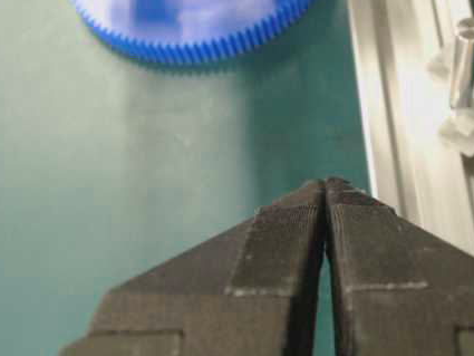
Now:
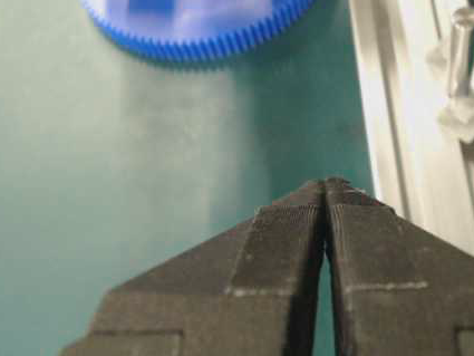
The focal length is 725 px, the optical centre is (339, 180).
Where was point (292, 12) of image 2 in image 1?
[289, 14]
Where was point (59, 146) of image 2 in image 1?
[48, 151]
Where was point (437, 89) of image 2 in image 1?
[438, 100]
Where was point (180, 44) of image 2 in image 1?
[173, 46]
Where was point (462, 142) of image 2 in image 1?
[463, 155]
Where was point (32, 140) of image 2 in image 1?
[21, 144]
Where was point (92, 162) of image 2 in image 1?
[82, 168]
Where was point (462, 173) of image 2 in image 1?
[463, 187]
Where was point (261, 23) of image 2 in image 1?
[257, 26]
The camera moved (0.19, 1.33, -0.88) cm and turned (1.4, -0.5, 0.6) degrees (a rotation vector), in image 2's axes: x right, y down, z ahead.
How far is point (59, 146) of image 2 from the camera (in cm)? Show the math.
Match in image 1: (48, 151)
Lens distortion: small
With the camera's turn undone = (48, 151) rotated by (-1.4, 0.5, -0.6) degrees = (55, 172)
Parallax in y = 172 - 146 = 26 px
Pixels from centre = 172 - 180 = -8 px
Depth = (focal length · move down - pixels from centre · move ahead) / parallax = (725 · 1.33 - (-8) · (-0.88)) / 26 = (964.25 - 7.04) / 26 = 957.21 / 26 = 36.8 cm
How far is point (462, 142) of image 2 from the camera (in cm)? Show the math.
Match in image 1: (463, 155)
Lens distortion: small
With the camera's turn undone = (463, 155) rotated by (-1.4, 0.5, -0.6) degrees = (469, 171)
Parallax in y = 171 - 142 = 29 px
Pixels from centre = 171 - 180 = -9 px
Depth = (focal length · move down - pixels from centre · move ahead) / parallax = (725 · 1.33 - (-9) · (-0.88)) / 29 = (964.25 - 7.92) / 29 = 956.33 / 29 = 33.0 cm
